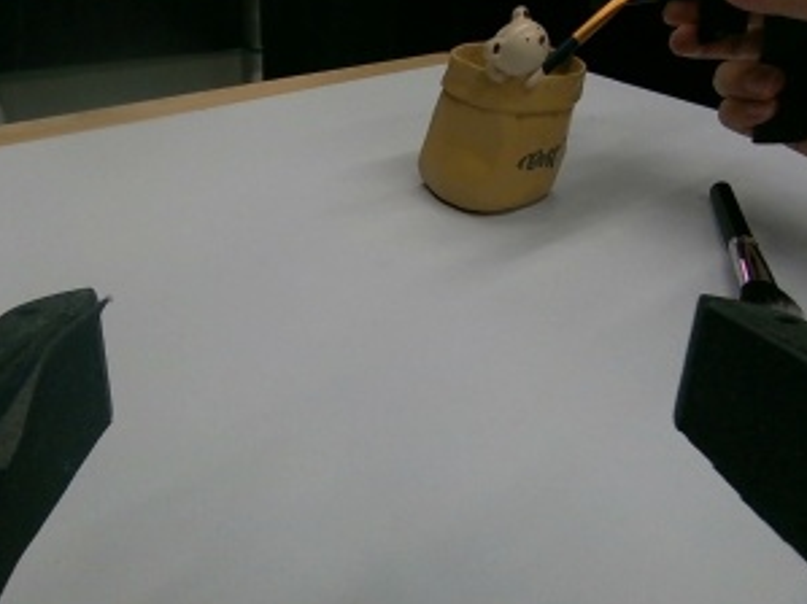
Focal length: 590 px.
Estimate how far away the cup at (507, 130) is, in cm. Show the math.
Real size ~ 7.4 cm
Edge pixels: (436, 112), (564, 145)
Size in the image = sqrt((564 - 436)**2 + (145 - 112)**2) = 132 px
Distance from the camera = focal length * real size / size in the image = 590 * 7.4 / 132 = 33.1 cm
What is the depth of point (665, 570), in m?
0.167
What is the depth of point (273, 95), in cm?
50.0
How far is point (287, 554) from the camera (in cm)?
16.6
